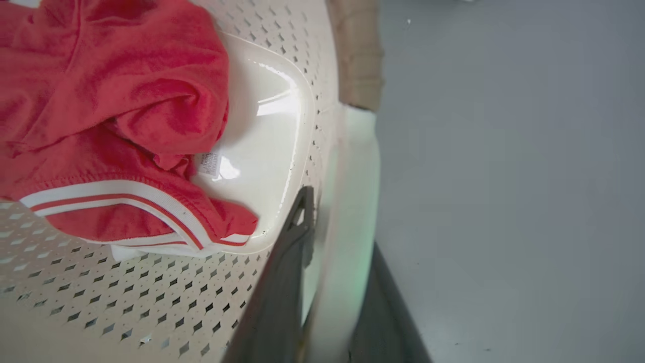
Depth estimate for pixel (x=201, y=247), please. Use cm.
20.6 centimeters

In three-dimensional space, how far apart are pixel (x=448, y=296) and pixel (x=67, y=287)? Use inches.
14.1 inches

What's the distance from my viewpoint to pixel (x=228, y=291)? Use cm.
20.2 centimeters

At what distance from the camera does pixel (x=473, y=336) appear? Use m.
0.289 meters

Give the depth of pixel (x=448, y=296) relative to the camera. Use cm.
28.7 centimeters

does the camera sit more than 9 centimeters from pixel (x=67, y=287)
yep

